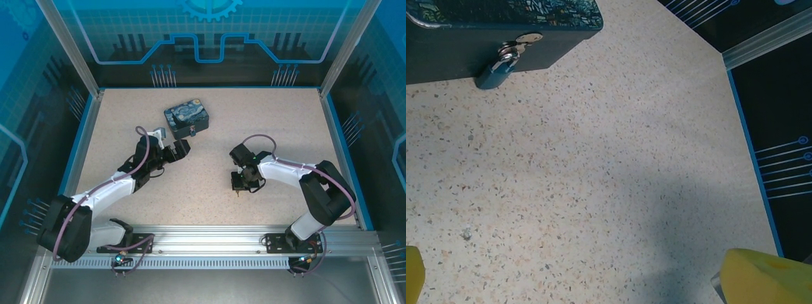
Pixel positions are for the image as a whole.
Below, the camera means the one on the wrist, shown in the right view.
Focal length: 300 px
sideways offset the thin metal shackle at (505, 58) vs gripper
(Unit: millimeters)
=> 50 mm left
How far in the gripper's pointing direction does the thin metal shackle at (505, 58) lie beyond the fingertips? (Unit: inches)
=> 6.3 in
